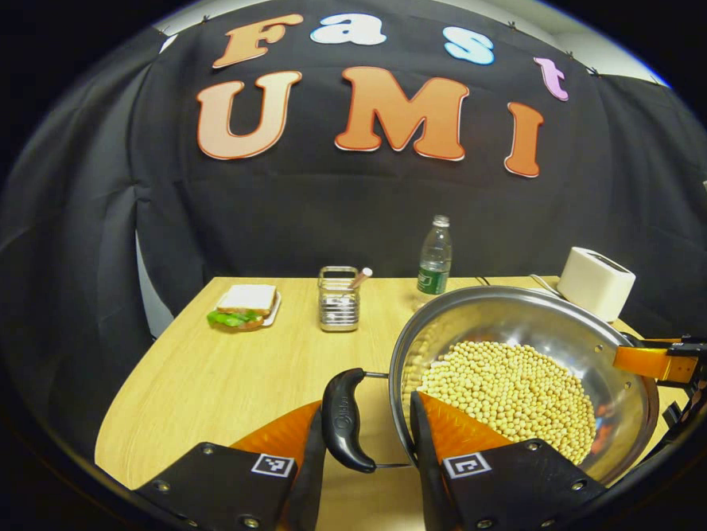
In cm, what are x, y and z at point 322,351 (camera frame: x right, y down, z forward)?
(-5.4, 16.5, 40.7)

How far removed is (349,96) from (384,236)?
1.547ft

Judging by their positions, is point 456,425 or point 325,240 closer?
point 456,425

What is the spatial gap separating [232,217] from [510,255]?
902 millimetres

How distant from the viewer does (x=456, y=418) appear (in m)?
0.099

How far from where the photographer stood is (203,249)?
74.0 cm

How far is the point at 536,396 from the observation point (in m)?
0.169

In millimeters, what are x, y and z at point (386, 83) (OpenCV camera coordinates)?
(81, -562, 516)

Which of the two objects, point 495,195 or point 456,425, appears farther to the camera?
point 495,195

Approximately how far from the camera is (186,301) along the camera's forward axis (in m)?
0.790

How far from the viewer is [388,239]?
2.395ft

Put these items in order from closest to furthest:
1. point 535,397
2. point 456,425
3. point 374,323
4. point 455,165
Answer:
point 456,425, point 535,397, point 374,323, point 455,165

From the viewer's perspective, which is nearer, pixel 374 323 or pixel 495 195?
pixel 374 323

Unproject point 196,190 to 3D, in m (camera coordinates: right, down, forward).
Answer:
(-0.485, -0.264, 0.643)

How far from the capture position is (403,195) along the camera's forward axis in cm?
67.2

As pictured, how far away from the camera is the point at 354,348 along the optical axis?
417 mm

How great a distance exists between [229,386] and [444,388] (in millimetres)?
303

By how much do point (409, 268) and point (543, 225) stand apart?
0.530m

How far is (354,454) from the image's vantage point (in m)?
0.086

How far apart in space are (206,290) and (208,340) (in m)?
0.222

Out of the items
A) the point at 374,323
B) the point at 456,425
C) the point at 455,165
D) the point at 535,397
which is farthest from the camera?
the point at 455,165

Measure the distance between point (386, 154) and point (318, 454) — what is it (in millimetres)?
700

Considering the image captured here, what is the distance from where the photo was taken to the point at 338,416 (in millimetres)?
106
